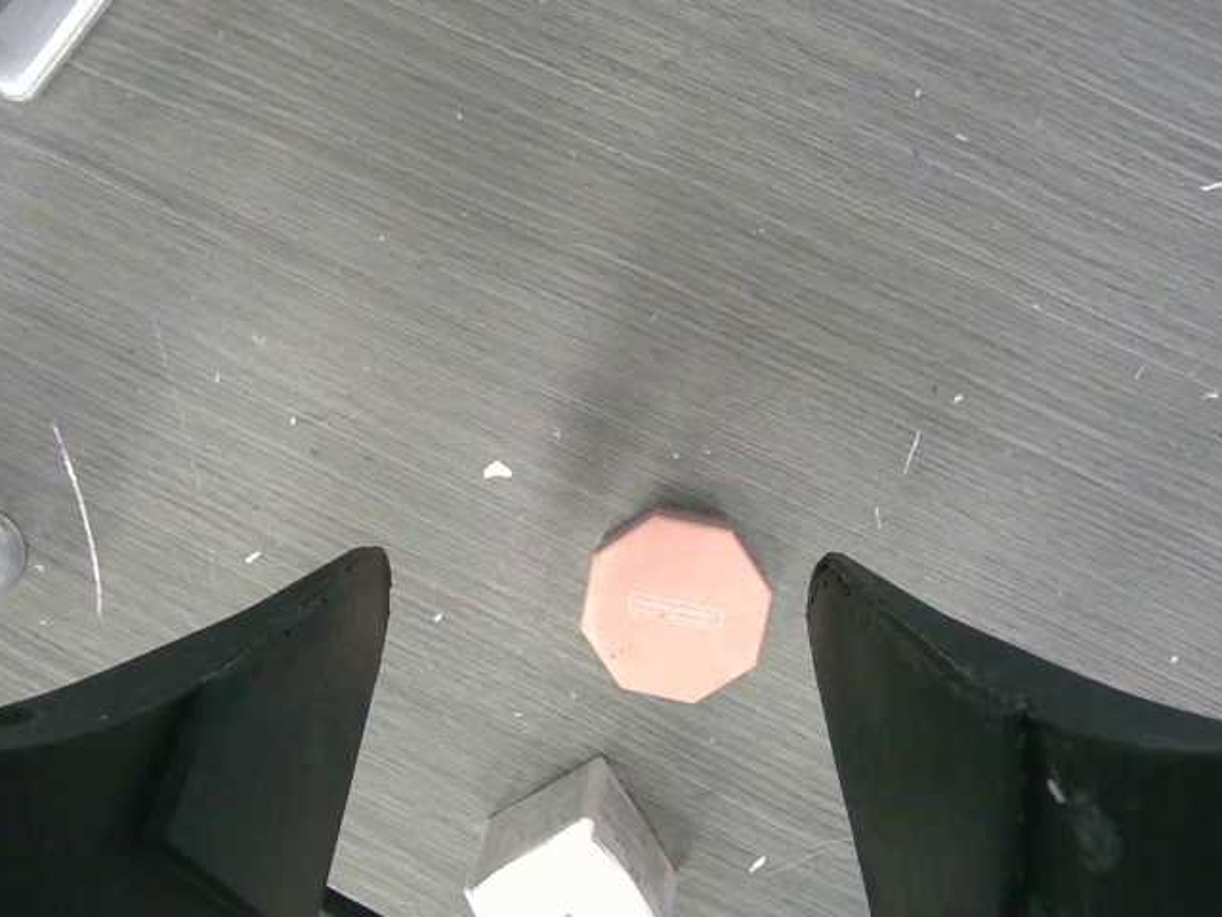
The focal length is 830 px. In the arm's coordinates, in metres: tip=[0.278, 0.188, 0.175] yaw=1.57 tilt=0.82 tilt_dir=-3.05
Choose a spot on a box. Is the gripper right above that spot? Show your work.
Box: at (569, 854)
Where the gripper would land: (641, 489)
Error right in the picture ≈ -0.021 m
Error up in the picture ≈ -0.121 m
Picture right, in the arm's axes = (cos(yaw), sin(yaw)) = (cos(1.57), sin(1.57)) = (0.001, 1.000)
Picture up, in the arm's axes = (-sin(yaw), cos(yaw)) = (-1.000, 0.001)
Move = error right * picture right + error up * picture up = -0.021 * (0.001, 1.000) + (-0.121) * (-1.000, 0.001) = (0.121, -0.021) m
New position = tip + move = (0.278, 0.188) + (0.121, -0.021) = (0.399, 0.167) m
Length of the move = sqrt(0.121^2 + (-0.021)^2) = 0.123 m
Lined up (within 0.02 m)? 0.123 >= 0.02, so no
